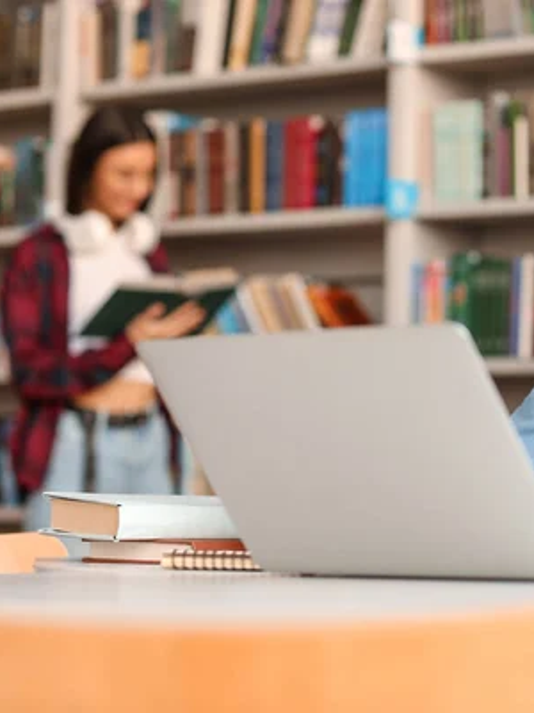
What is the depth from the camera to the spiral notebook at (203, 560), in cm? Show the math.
Opposite edges: (160, 562), (257, 565)
Actual span across the line of sight ≈ 10.1 cm
Span in pixels = sqrt((257 - 160)^2 + (565 - 562)^2) = 97 px
Focal length ≈ 2430 px
Distance from the camera = focal length * actual span / span in pixels = 2430 * 10.1 / 97 = 253.0 cm
